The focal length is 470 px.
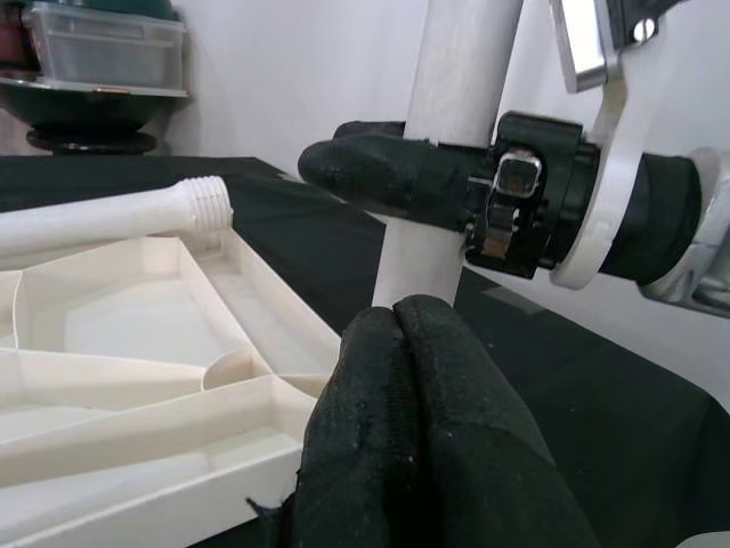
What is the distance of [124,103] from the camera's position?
92.7cm

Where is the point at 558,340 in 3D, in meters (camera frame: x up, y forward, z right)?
(-0.064, 0.426, 0.177)

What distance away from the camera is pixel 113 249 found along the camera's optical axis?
343 millimetres

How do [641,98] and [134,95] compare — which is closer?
[641,98]

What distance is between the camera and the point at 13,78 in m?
0.894

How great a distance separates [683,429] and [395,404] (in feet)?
1.187

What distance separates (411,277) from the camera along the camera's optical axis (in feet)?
0.656

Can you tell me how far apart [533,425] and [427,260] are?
0.134m

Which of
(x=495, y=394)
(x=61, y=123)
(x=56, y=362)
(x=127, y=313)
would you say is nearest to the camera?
(x=495, y=394)

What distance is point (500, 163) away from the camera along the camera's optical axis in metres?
0.162

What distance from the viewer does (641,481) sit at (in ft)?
0.899

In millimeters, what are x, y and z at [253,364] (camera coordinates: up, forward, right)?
(-50, 249, -62)

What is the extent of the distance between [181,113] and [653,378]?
1052 mm

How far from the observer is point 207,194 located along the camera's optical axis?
378 mm

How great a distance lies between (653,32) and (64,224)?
1.209ft

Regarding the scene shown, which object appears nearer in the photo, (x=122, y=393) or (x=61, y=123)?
(x=122, y=393)

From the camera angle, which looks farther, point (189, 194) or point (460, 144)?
point (189, 194)

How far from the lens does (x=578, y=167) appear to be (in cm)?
16.0

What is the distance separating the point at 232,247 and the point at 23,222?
0.492 feet

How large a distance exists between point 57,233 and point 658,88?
1.215 ft

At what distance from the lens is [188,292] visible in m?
0.350

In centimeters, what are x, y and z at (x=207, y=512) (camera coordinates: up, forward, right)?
(-9.0, 17.1, -6.0)

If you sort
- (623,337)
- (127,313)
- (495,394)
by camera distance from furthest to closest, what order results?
1. (623,337)
2. (127,313)
3. (495,394)
